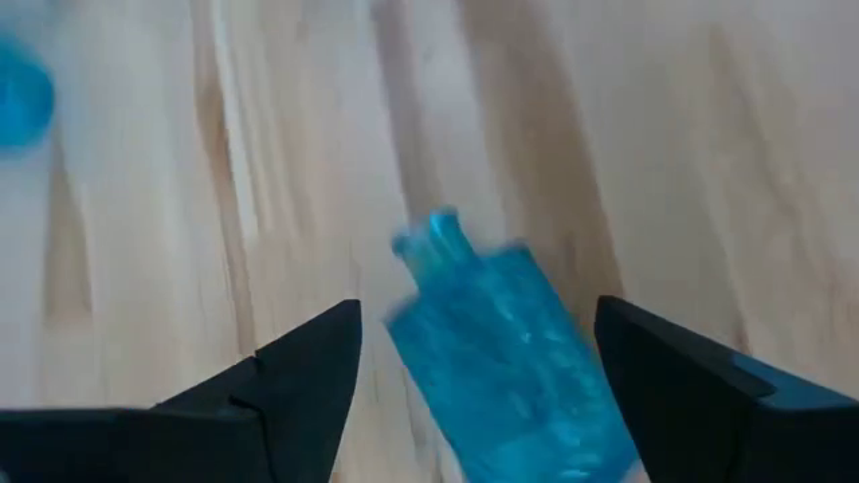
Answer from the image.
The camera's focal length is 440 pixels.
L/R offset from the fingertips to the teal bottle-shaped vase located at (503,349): Right 1.4 cm
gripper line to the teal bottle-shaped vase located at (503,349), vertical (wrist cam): Down 3.8 cm
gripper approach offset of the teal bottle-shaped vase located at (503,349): 4.2 cm
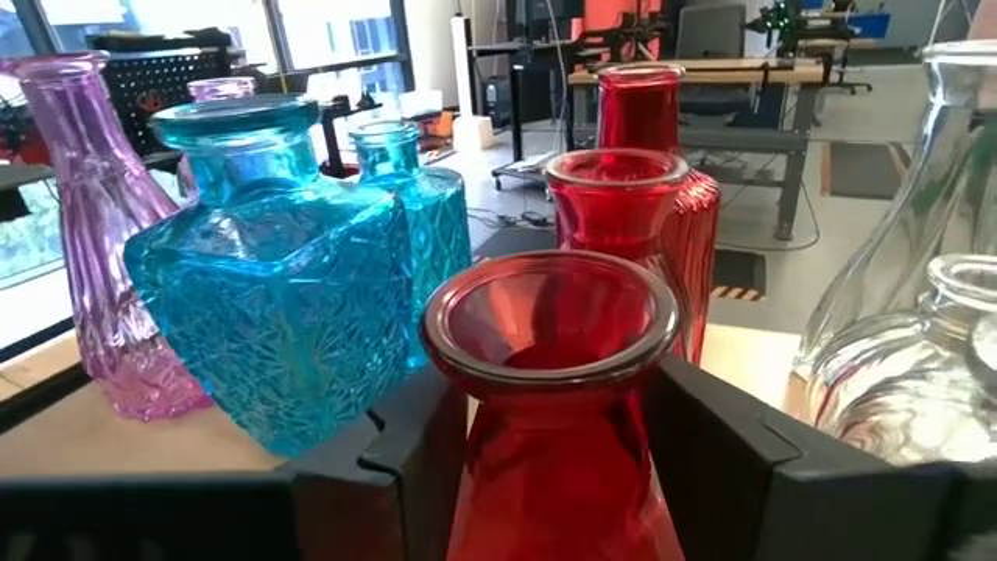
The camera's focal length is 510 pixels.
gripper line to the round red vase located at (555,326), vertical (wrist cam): Up 1.1 cm
